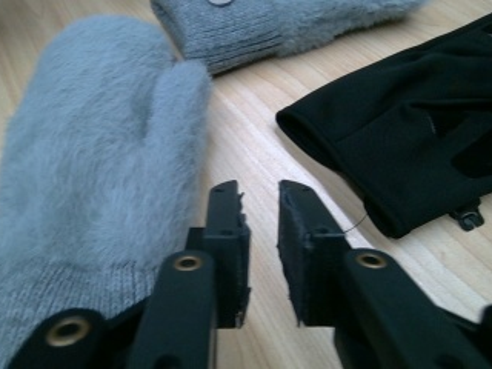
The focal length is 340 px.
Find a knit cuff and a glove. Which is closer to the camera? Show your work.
Knit cuff: pixel (225, 34), depth: about 19.6 cm
Glove: pixel (431, 126), depth: about 16.6 cm
Comparison: 16.6 < 19.6
Answer: glove
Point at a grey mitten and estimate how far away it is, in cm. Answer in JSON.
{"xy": [100, 165], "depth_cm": 12.3}
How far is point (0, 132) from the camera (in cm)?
19.6
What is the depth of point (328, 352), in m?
0.129
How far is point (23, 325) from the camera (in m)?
0.089
